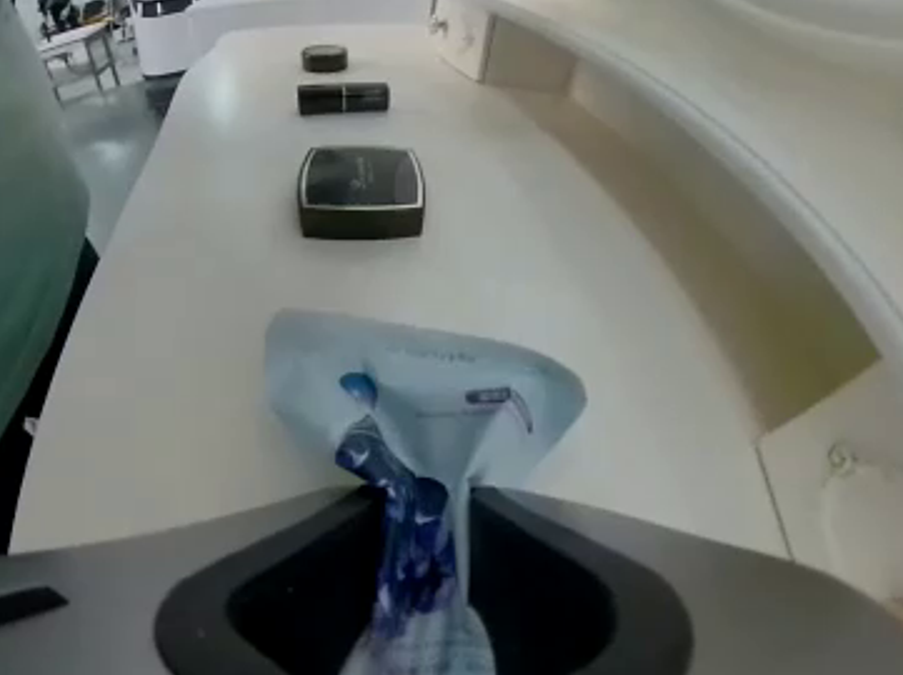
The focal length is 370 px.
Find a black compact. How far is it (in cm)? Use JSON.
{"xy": [356, 196], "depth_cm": 18.4}
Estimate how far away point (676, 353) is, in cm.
16.4
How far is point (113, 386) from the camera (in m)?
0.124
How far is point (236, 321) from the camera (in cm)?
15.1
